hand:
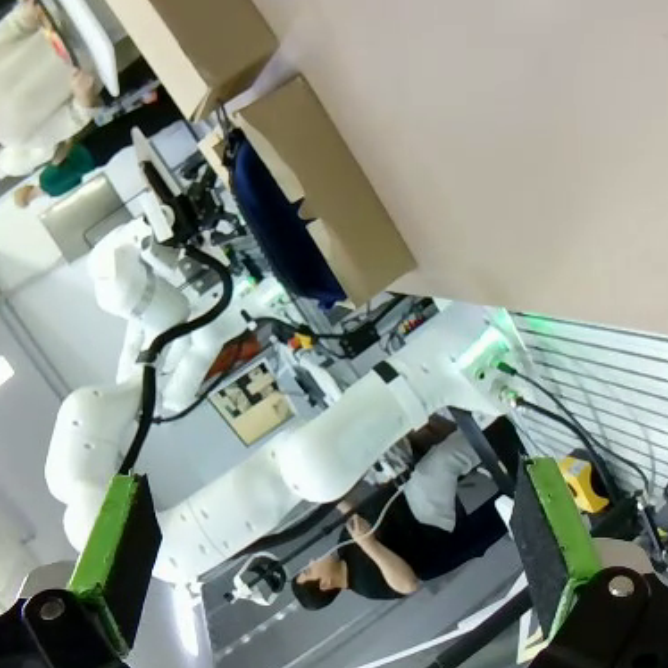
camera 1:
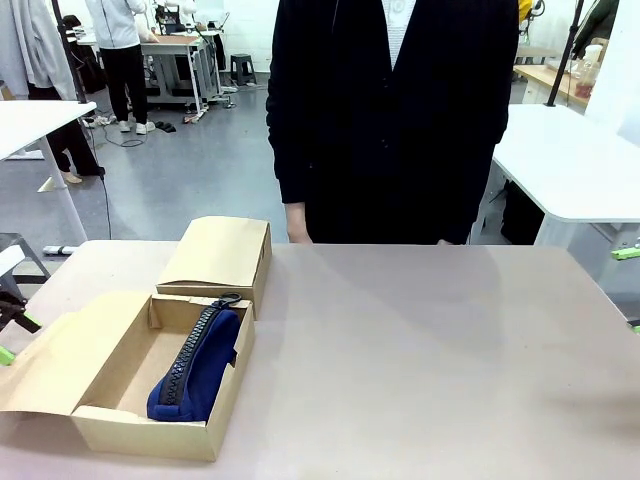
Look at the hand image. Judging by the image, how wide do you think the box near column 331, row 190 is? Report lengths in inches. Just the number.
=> 3.1
